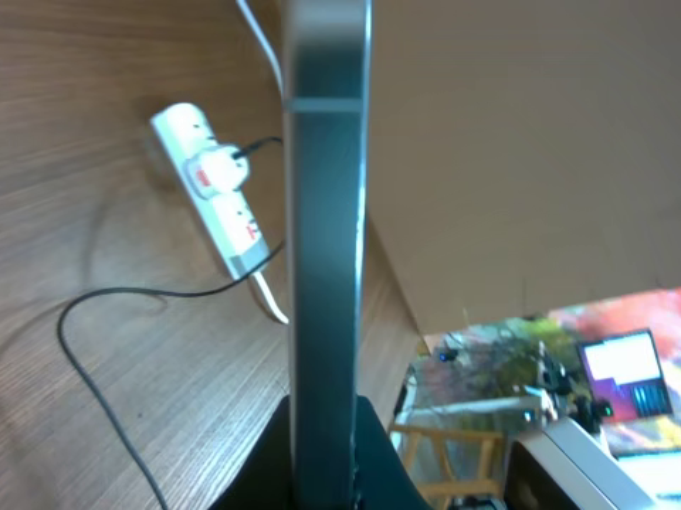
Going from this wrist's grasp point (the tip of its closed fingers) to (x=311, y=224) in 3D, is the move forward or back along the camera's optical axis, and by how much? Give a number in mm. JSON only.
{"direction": "back", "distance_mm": 40}

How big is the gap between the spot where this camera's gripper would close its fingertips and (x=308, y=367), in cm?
4.0

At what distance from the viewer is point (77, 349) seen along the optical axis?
35.9 centimetres

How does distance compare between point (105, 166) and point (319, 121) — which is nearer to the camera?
point (319, 121)

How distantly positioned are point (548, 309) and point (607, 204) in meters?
0.223

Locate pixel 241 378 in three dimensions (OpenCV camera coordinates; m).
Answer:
(-0.110, 0.138, 0.507)

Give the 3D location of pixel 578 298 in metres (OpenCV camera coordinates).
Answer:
(0.434, 0.079, 0.849)

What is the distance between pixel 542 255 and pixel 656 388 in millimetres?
1989

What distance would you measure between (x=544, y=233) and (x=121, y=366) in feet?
2.324

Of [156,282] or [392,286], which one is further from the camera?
[392,286]

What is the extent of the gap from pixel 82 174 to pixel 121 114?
88 millimetres

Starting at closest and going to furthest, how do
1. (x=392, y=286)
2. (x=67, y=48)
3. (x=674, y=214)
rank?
(x=67, y=48) < (x=674, y=214) < (x=392, y=286)

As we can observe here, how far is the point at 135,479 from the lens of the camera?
0.374 m

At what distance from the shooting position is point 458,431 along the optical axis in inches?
77.30

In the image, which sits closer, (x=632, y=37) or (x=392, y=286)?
(x=632, y=37)

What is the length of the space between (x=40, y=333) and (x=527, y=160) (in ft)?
2.381

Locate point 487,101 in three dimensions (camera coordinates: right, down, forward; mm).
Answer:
(238, -251, 754)

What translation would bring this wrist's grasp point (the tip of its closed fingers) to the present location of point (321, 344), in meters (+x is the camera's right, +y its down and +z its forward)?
(0.001, -0.022, -0.036)

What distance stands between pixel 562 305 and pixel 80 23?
856mm

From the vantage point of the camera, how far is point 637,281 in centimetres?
80.1

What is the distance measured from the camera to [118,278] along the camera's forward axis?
407 millimetres

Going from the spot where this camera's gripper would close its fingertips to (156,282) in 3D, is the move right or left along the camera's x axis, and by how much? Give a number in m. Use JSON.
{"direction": "left", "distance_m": 0.175}

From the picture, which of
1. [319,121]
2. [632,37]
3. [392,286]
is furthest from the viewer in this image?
[392,286]

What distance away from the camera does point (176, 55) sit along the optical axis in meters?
0.544

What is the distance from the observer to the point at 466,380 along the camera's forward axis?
8.381ft

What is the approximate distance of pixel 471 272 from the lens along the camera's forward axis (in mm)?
901

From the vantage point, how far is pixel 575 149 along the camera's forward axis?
74.5cm
